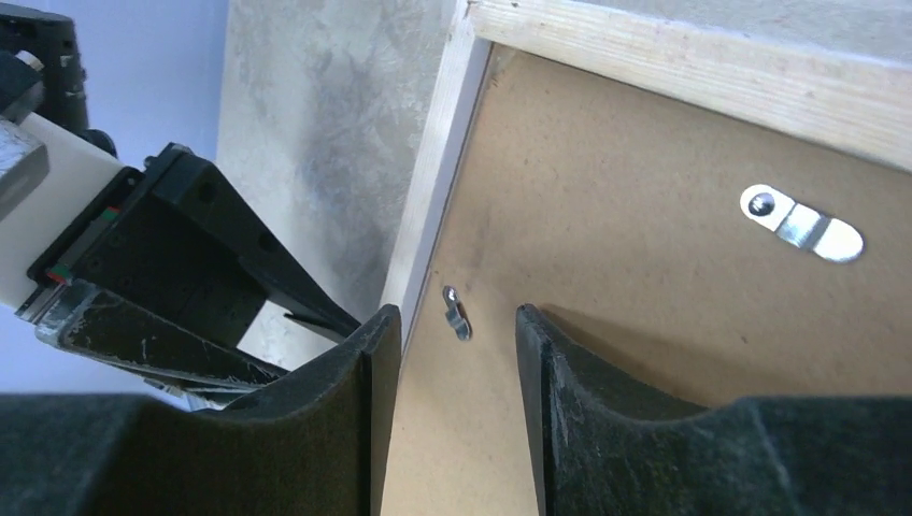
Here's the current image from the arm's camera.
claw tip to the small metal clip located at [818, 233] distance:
9 centimetres
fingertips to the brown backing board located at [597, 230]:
5 centimetres
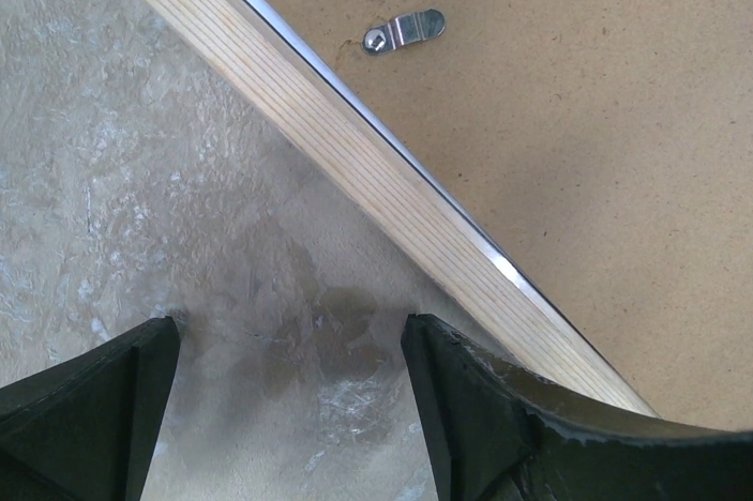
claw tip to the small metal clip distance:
10 centimetres
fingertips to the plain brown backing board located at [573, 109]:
11 centimetres
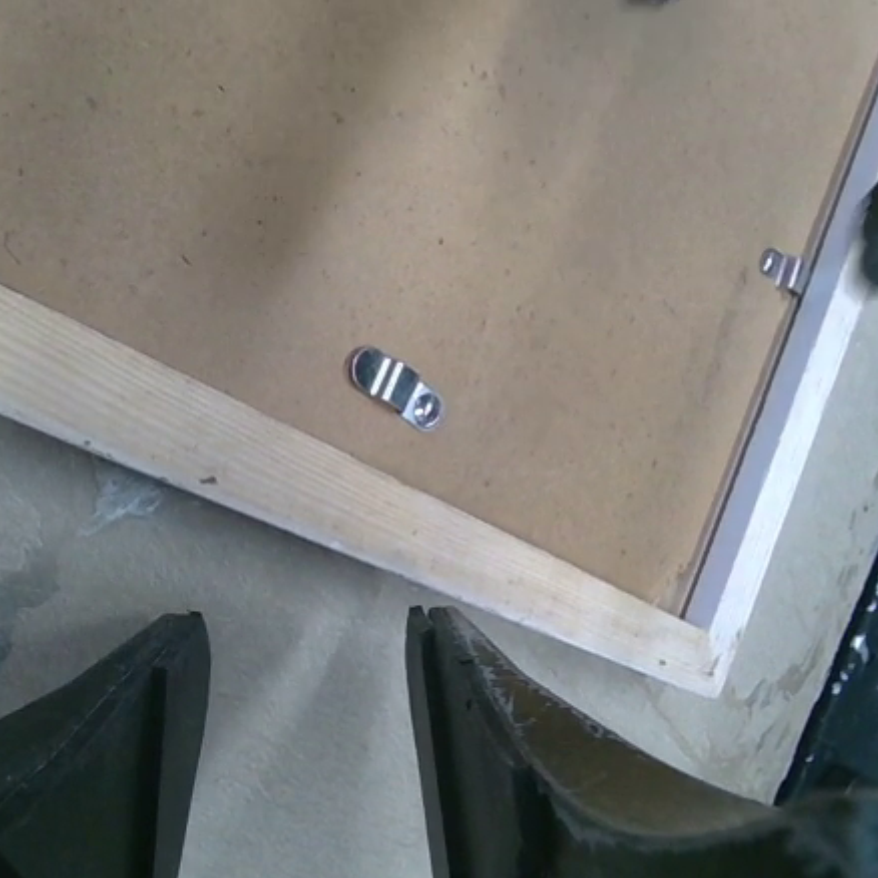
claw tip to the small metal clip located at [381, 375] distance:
5 centimetres
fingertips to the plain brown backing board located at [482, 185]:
9 centimetres
